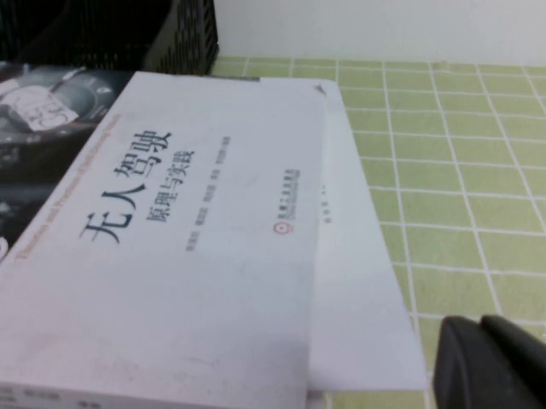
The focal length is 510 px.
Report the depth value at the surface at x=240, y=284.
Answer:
16 centimeters
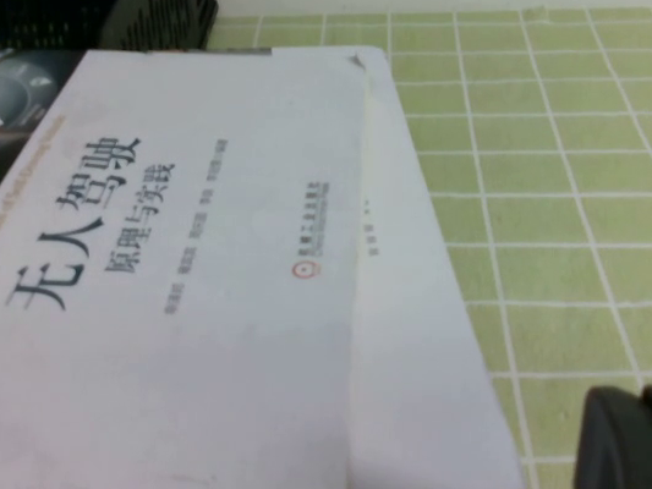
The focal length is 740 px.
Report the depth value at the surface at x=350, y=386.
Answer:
16 centimeters
